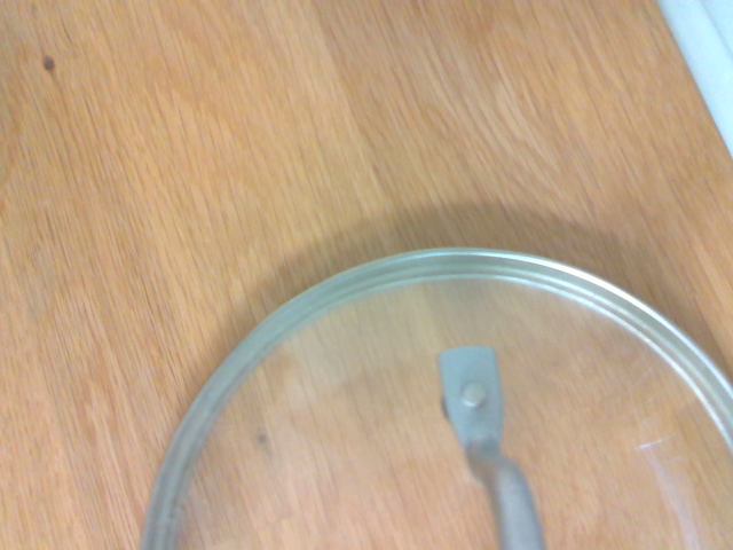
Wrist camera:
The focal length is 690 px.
Prompt: the depth at point x=249, y=110 in cm?
Response: roughly 20.2 cm

Prompt: How far is point x=212, y=358 from me, looking through this camera in cm?
Response: roughly 18.8 cm

Prompt: Tell me how far it is between point x=212, y=358 and point x=510, y=220. Report lengths in cm.
Response: roughly 9.2 cm

Prompt: What's the depth of point x=134, y=236 in this frame in cm?
Response: roughly 19.3 cm

